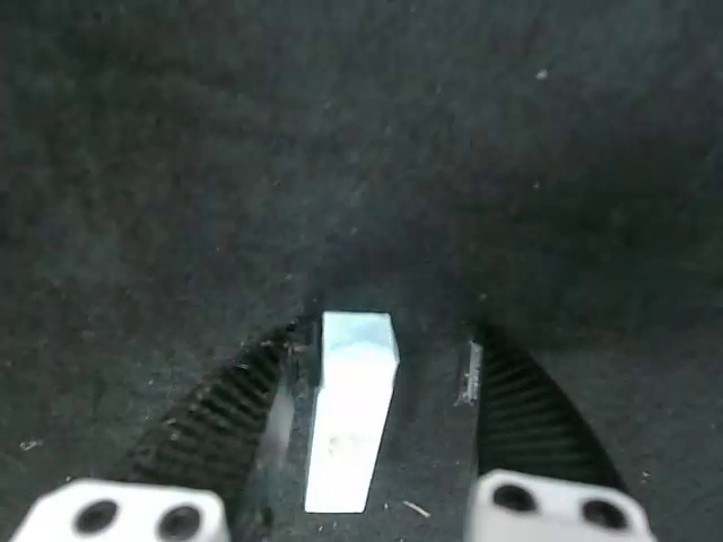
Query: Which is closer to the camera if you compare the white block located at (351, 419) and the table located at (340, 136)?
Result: the table
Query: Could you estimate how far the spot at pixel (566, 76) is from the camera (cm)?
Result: ~9.0 cm
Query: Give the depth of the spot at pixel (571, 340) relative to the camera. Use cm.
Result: ~12.4 cm
